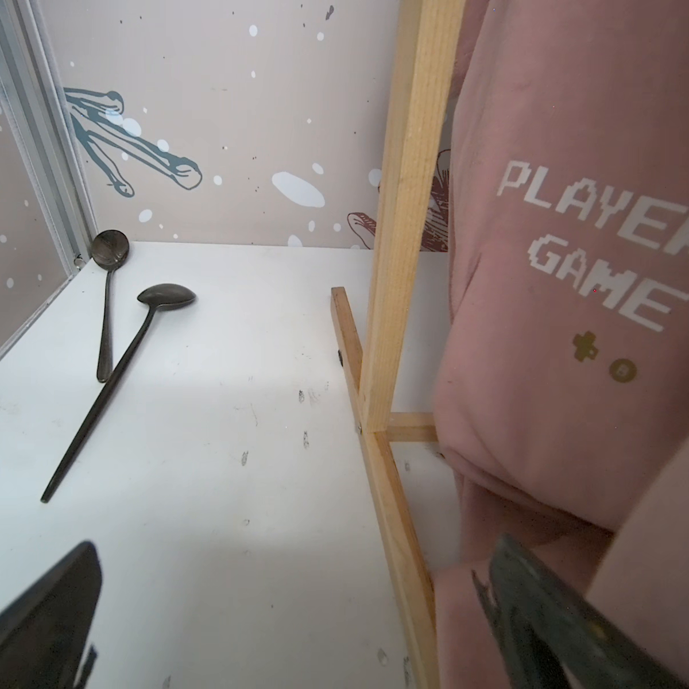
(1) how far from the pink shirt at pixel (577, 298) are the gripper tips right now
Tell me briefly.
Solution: Roughly 13.2 centimeters.
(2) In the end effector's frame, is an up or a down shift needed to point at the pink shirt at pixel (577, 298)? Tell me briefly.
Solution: Move up.
